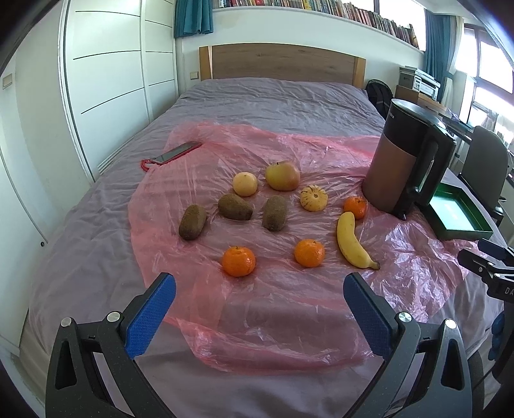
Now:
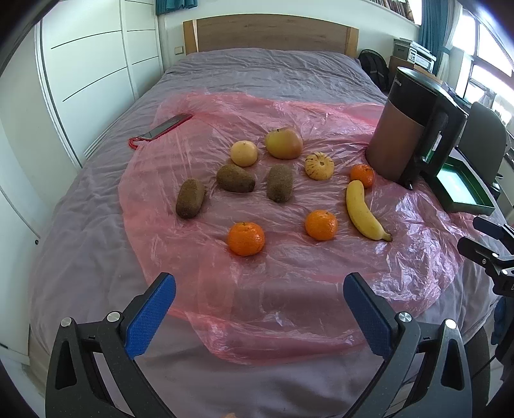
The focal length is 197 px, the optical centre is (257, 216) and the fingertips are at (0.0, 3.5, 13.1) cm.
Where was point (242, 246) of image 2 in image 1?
[234, 268]
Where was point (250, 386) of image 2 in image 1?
[228, 392]
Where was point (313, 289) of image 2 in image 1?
[294, 309]
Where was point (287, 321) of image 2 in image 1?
[268, 336]
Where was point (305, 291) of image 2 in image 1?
[287, 310]
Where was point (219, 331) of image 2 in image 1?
[205, 338]
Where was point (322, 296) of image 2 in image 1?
[303, 316]
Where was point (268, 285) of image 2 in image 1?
[253, 303]
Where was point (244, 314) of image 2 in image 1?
[229, 327]
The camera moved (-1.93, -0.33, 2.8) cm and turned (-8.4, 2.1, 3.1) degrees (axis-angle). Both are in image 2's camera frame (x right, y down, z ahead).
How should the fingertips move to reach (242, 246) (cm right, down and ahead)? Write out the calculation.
Same point in image 1: (234, 268)
Lens distortion: small
Without the rotation = (234, 268) rotated by (8.4, -2.1, -3.1) degrees = (229, 240)
Parallax in x = 229 - 242 = -13 px
Pixels from centre = 229 - 257 = -28 px
Depth = (focal length * move right - pixels from centre * move ahead) / parallax = (197 * (-1.93) - (-28) * 2.8) / (-13) = (-380.21 - (-78.4)) / (-13) = -301.81 / (-13) = 23.2 cm
Right of the camera = (x - centre x) * depth / focal length = (242 - 257) * 23.2 / 197 = -1.8 cm
Down from the camera = (y - centre y) * depth / focal length = (246 - 216) * 23.2 / 197 = 3.5 cm
Offset = (right, down, depth) - fingertips = (-1.8, 3.5, 23.2) - (0.0, 3.5, 13.1) = (-1.8, 0.0, 10.1) cm
Would closing now pinch that exact spot? no
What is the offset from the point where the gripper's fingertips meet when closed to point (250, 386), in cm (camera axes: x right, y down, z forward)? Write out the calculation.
Same point in image 1: (228, 392)
Lens distortion: too large to triangulate
Depth by eye ~ 13.9 cm
Right of the camera ~ -0.7 cm
Down from the camera ~ 16.4 cm
Offset = (right, down, depth) - fingertips = (-0.7, 16.4, 13.9) - (0.0, 3.5, 13.1) = (-0.7, 12.9, 0.8) cm
Would closing now pinch that exact spot? no
